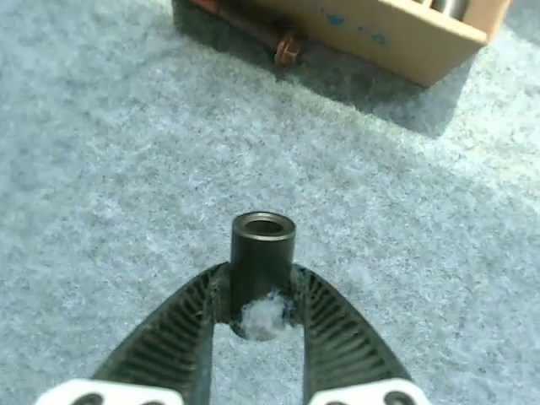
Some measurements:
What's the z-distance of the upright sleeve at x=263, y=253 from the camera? Around 105 millimetres.
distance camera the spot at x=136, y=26 Around 196 millimetres.
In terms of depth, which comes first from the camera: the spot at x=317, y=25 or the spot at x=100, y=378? The spot at x=100, y=378.
